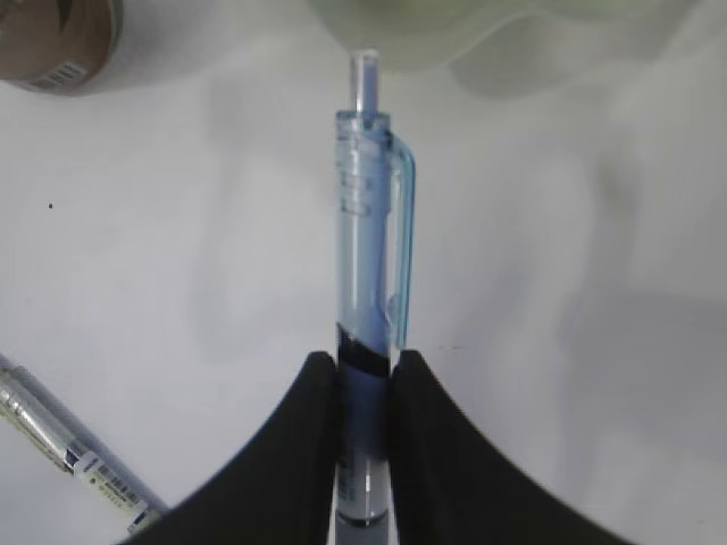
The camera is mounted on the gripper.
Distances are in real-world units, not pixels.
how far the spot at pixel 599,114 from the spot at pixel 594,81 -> roughly 0.013 m
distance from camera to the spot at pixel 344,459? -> Roughly 0.114 m.
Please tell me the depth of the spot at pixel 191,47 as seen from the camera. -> About 0.234 m.
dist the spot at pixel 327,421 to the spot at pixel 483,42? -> Looks like 0.180 m.
